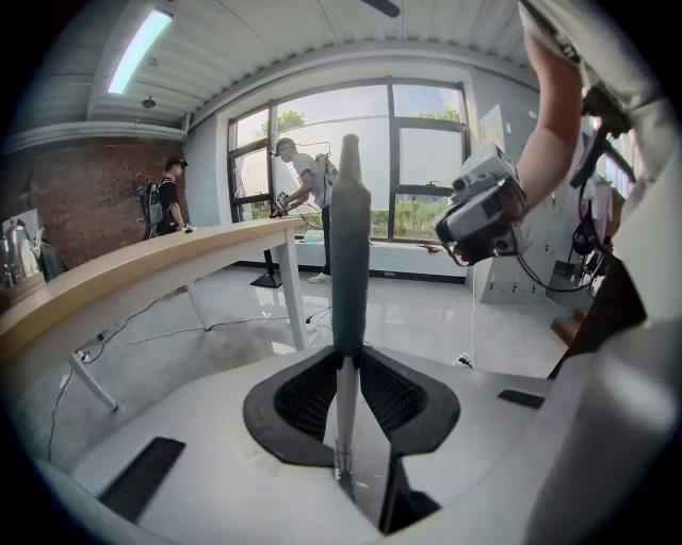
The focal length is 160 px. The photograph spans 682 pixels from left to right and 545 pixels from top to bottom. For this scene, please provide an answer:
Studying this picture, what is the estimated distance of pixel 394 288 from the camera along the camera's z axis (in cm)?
154.1

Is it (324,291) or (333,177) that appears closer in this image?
(333,177)

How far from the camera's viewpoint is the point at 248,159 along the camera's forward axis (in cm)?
190.8

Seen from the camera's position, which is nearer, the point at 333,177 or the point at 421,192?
the point at 333,177

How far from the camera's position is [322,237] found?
1944 mm

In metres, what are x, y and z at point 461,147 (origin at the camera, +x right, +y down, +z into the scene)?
(1.356, -1.437, 1.288)

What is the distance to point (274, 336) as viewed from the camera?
36.40 inches

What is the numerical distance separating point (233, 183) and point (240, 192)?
18.0cm

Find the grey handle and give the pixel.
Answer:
[348,246]

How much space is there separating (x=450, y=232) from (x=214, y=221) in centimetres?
293.1

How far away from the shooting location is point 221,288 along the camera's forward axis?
151.4 centimetres

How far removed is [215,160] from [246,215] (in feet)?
3.23

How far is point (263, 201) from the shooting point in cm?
209.7

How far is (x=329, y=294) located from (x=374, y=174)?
1.42 meters

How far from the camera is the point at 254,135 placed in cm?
177.2

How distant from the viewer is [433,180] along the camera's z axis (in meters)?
1.53

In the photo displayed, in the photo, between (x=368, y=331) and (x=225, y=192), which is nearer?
(x=368, y=331)

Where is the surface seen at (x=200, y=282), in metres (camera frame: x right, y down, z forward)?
(-1.806, 0.118, 1.658)
